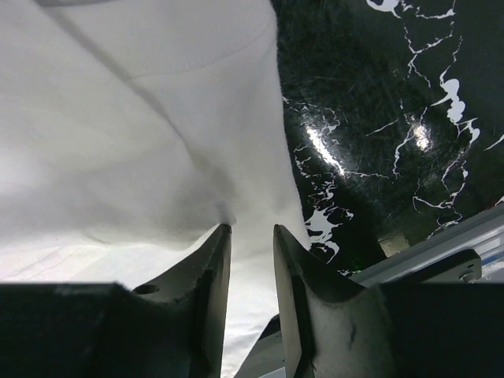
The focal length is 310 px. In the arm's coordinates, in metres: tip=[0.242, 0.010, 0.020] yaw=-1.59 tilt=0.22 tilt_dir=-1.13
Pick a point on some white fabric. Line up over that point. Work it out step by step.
White fabric: at (142, 138)
Going straight down, the gripper lands at: (245, 210)
Gap right in the picture ≈ -0.039 m
Gap up in the picture ≈ 0.050 m
Picture right, in the arm's axes = (cos(yaw), sin(yaw)) = (cos(-1.59), sin(-1.59)) = (-0.019, -1.000)
Picture up, in the arm's axes = (-sin(yaw), cos(yaw)) = (1.000, -0.019)
Move = gap right × picture right + gap up × picture up = -0.039 × (-0.019, -1.000) + 0.050 × (1.000, -0.019) = (0.051, 0.038) m
New position = tip + move = (0.242, 0.010) + (0.051, 0.038) = (0.293, 0.048) m
Distance to move = √(0.051² + 0.038²) = 0.064 m
Lined up to begin with (within 0.02 m)? 0.064 ≥ 0.02, so no
